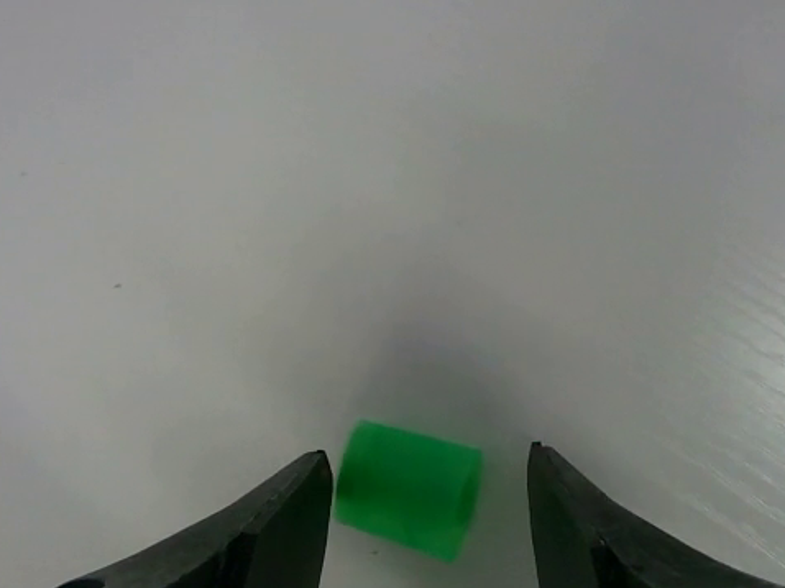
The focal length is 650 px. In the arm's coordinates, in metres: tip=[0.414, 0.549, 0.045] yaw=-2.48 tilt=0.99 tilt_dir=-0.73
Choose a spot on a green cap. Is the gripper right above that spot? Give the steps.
Green cap: at (409, 485)
Where the gripper would land: (428, 463)
Offset right in the picture ≈ -0.003 m
Offset up in the picture ≈ -0.005 m
Picture right, in the arm's axes = (cos(yaw), sin(yaw)) = (cos(-2.48), sin(-2.48)) = (-0.789, -0.614)
Picture up, in the arm's axes = (-sin(yaw), cos(yaw)) = (0.614, -0.789)
Move = offset right × picture right + offset up × picture up = -0.003 × (-0.789, -0.614) + (-0.005) × (0.614, -0.789) = (-0.001, 0.006) m
Goal = tip + move = (0.414, 0.549) + (-0.001, 0.006) = (0.413, 0.555) m
Length of the move = √((-0.001)² + 0.006²) = 0.006 m
Lined up (within 0.02 m)? 0.006 < 0.02, so yes
